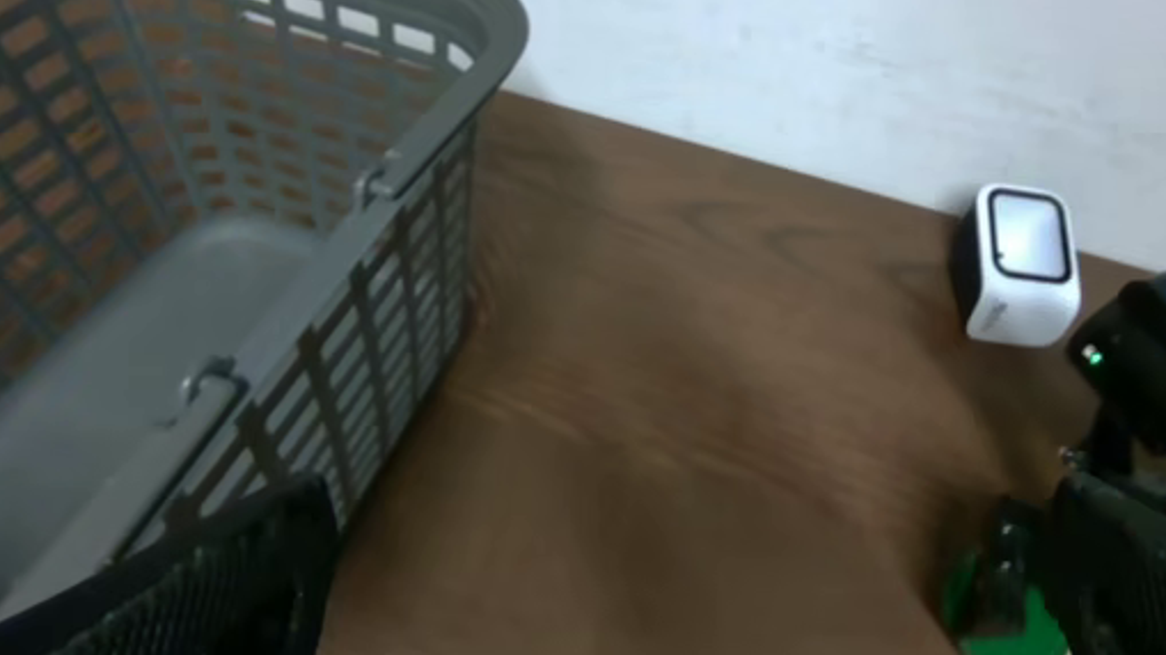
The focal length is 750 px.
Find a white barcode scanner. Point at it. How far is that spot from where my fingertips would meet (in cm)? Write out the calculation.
Where the fingertips would meet: at (677, 516), depth ~ 9.5 cm
White barcode scanner: at (1011, 259), depth ~ 62.5 cm
Ahead = object depth - fingertip depth = 62.5 - 9.5 = 53.0 cm
Right of the fingertips ~ 27.6 cm
Down from the fingertips ~ -2.8 cm
Distance = sqrt(ahead**2 + right**2 + down**2) = sqrt(53.0**2 + 27.6**2 + (-2.8)**2) = 59.8 cm
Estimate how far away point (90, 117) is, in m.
0.453
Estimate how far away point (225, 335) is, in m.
0.516
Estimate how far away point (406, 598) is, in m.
0.445
